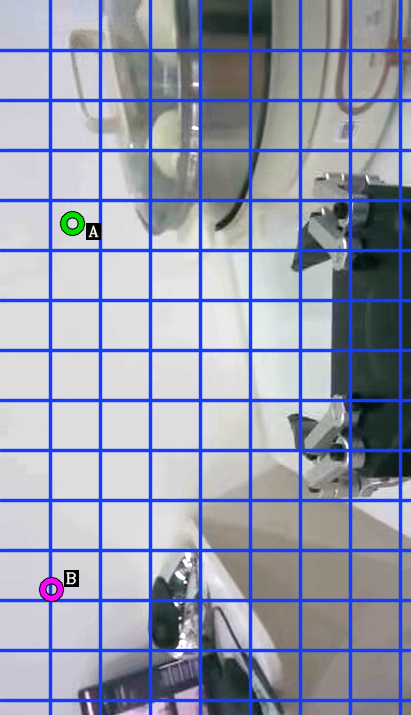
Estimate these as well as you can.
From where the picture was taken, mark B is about 25.8 in away.
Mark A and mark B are 25.9 in apart.
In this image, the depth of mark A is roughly 25.8 in.
